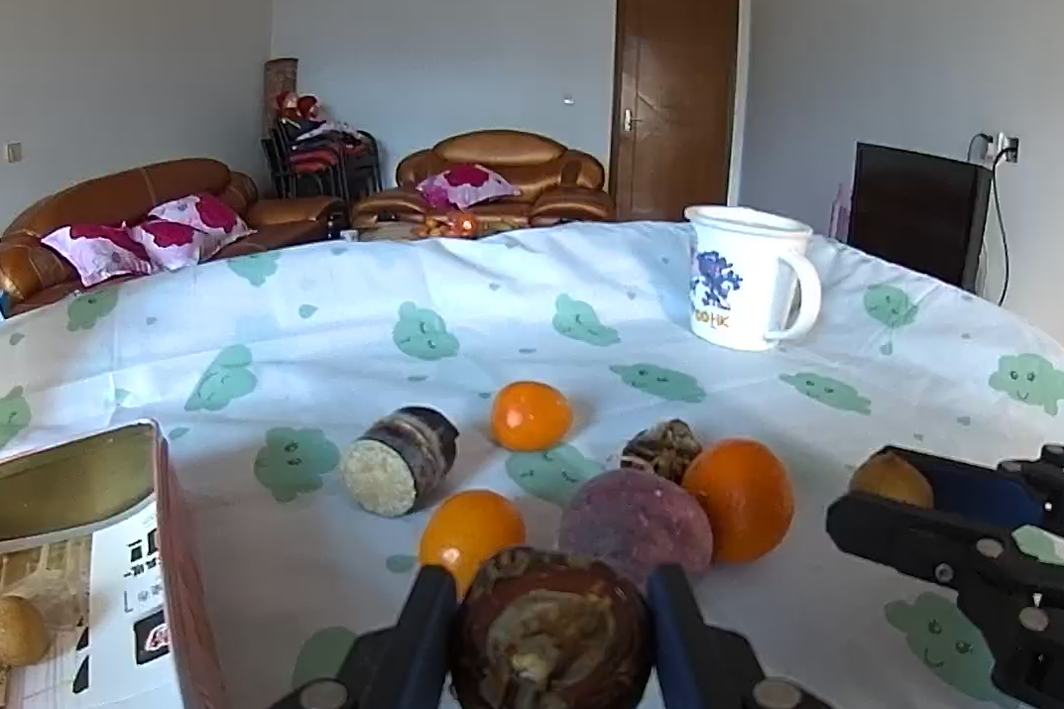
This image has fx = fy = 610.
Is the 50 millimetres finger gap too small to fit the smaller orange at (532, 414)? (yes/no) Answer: No.
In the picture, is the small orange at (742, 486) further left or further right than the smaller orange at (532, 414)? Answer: Right.
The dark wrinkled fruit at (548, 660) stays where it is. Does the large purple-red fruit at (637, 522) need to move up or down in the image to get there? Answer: Down.
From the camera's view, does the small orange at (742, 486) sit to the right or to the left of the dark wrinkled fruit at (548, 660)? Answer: Right.
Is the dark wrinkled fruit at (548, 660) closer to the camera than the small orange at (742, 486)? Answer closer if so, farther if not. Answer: Closer.
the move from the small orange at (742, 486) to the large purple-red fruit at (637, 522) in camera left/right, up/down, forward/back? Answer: 43 millimetres left, 8 millimetres down and 29 millimetres back.
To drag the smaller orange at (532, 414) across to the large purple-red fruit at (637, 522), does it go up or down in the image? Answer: Down.
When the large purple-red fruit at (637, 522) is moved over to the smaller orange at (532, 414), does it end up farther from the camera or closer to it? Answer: Farther.
